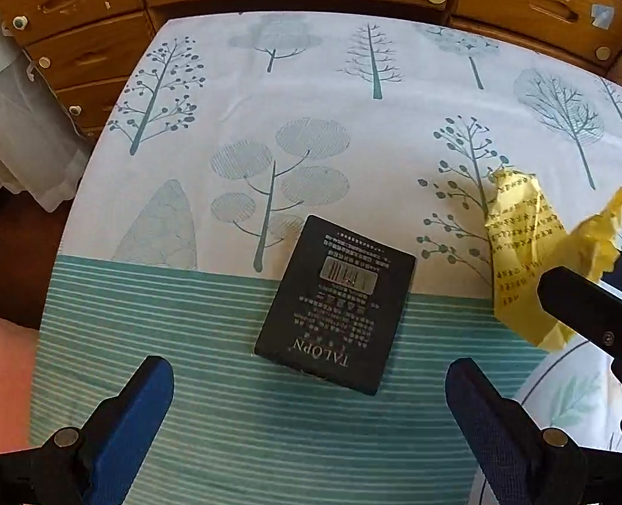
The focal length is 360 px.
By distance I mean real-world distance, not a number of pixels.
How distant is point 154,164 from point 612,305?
0.25 m

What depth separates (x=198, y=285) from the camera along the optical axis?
0.19 metres

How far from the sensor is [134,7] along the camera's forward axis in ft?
1.56

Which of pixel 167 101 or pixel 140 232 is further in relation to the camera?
pixel 167 101

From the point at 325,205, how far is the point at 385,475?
147mm

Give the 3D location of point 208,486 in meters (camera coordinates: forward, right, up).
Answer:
(0.147, -0.051, -0.116)

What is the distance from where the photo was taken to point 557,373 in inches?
6.35

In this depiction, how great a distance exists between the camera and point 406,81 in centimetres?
23.9

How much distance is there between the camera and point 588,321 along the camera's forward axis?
102 millimetres

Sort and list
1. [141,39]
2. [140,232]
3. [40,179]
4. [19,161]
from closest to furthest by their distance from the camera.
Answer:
[140,232] → [141,39] → [19,161] → [40,179]

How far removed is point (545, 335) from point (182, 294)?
0.19 metres

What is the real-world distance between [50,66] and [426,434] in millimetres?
927

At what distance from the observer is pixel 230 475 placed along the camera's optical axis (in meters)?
0.15

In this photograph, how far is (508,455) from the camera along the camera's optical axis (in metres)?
0.07

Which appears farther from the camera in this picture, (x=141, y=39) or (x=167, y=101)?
(x=141, y=39)

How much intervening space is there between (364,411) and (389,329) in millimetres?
42

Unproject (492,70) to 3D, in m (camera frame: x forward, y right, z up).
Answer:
(0.248, 0.152, 0.155)

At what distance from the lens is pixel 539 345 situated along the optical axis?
5.75 inches

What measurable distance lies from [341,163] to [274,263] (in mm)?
74

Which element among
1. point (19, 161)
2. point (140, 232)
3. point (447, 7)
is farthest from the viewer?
point (19, 161)

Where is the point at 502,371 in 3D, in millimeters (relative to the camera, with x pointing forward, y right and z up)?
(164, 102, -62)

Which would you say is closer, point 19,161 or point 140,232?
point 140,232

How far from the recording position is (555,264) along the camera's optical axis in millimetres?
128
